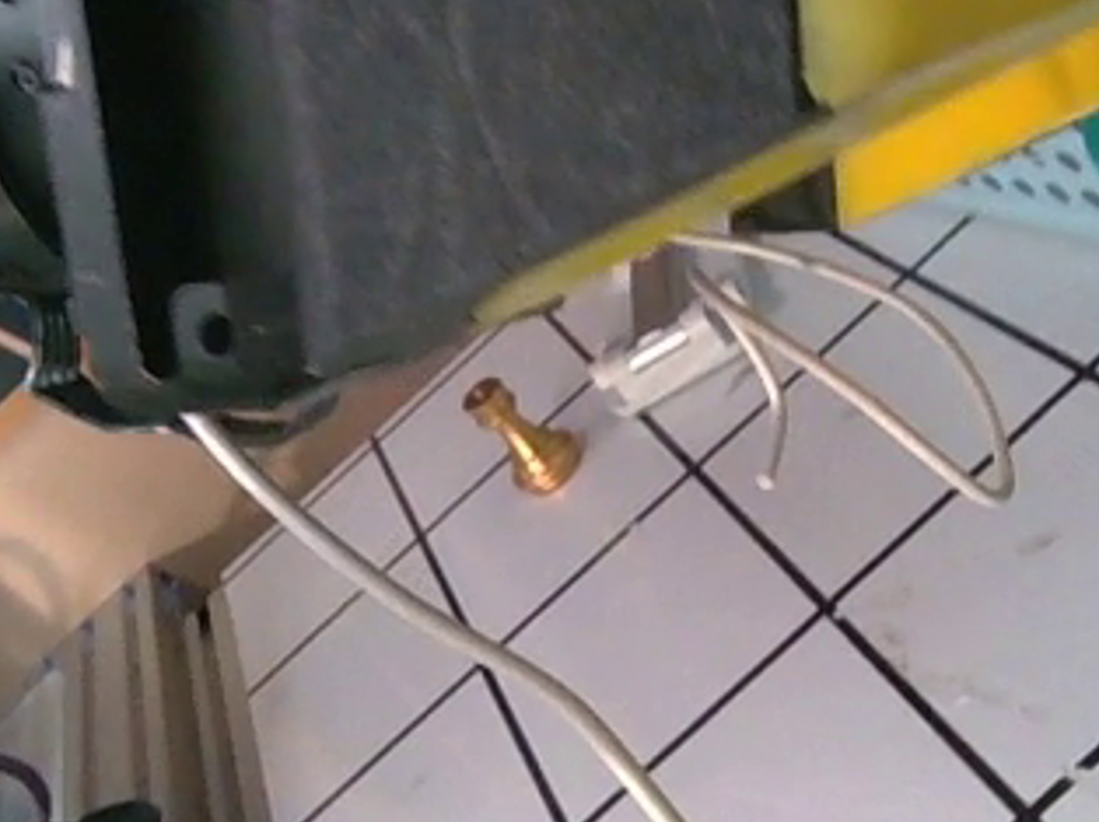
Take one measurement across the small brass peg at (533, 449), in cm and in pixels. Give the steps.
True size ≈ 5.0 cm
Edges: (464, 403), (572, 475)
Apparent size = √((572 - 464)² + (475 - 403)²) = 130 px
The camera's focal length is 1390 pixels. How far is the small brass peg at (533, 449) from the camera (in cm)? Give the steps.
Depth = focal length · true size / apparent size = 1390 · 5.0 / 130 = 53.5 cm
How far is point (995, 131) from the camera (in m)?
0.185
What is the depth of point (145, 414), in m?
0.101
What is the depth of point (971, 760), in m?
0.334
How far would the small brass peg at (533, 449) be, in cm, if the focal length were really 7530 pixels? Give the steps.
Depth = focal length · true size / apparent size = 7530 · 5.0 / 130 = 289.6 cm
